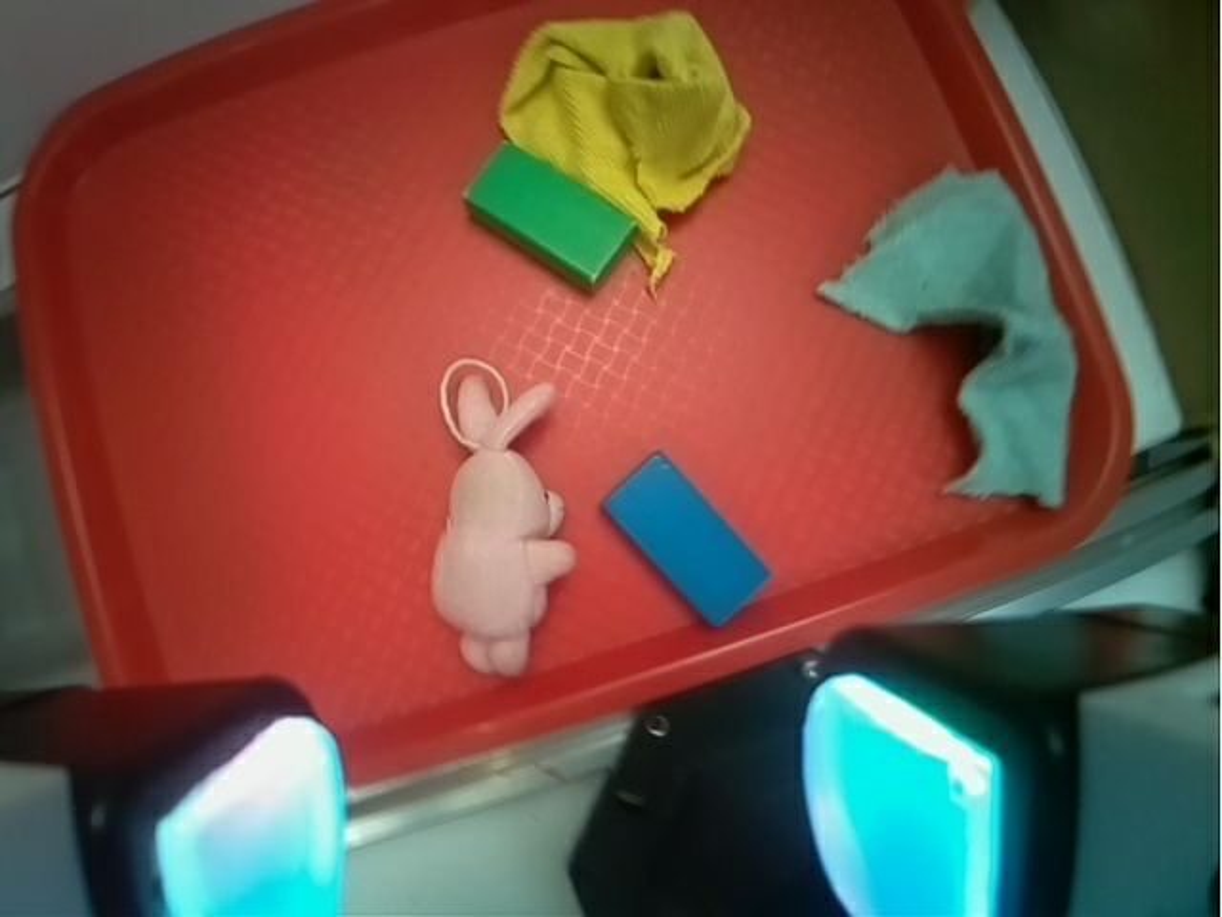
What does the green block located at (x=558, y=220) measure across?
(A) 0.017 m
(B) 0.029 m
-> (B) 0.029 m
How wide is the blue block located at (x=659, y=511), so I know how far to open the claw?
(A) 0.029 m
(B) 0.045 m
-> (A) 0.029 m
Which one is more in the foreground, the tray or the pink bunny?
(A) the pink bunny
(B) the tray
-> (A) the pink bunny
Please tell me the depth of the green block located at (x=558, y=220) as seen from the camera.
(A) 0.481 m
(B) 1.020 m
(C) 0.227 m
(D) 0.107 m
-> (C) 0.227 m
